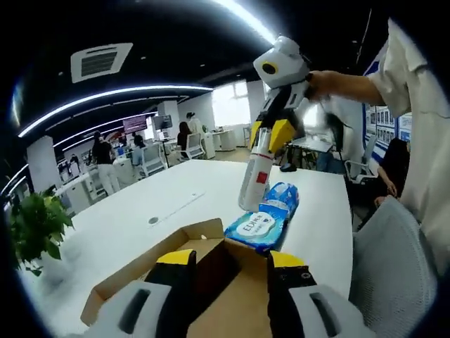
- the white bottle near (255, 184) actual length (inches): 5
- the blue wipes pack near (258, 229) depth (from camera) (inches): 13
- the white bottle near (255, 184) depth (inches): 8
